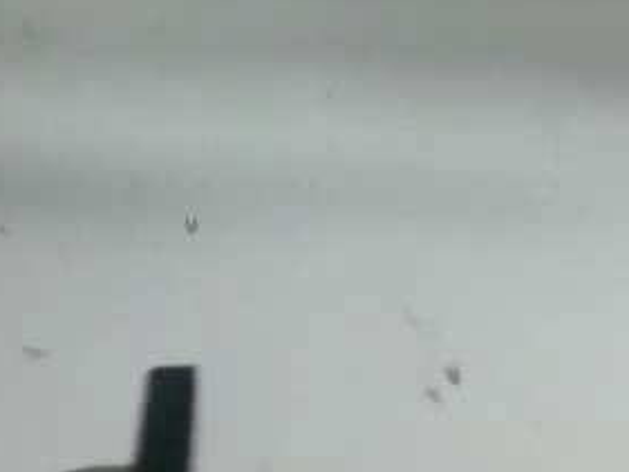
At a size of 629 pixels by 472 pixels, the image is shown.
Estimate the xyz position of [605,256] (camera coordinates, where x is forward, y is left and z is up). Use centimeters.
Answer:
(56.2, -11.8, -0.8)

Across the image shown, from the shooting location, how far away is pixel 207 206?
0.55 m

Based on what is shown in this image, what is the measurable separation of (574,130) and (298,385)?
0.554 ft

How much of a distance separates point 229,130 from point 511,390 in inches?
6.19

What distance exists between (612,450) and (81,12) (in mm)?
287

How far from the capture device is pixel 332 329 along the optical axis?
0.54m

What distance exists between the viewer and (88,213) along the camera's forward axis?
21.50 inches

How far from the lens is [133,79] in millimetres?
577

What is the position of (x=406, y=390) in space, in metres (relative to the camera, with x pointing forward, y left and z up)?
(0.527, -0.035, -0.059)

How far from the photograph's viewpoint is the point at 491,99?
23.27 inches

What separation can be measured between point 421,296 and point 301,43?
129 mm

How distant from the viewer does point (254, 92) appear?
0.58 meters

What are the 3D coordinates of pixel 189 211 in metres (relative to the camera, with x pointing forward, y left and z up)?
(0.551, 0.051, 0.010)

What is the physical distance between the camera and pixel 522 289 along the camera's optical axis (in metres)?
0.55

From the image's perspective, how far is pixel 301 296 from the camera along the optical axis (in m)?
0.54

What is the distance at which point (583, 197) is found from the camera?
0.57 m

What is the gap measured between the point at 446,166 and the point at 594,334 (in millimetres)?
91

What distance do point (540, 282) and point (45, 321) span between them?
19.8 centimetres
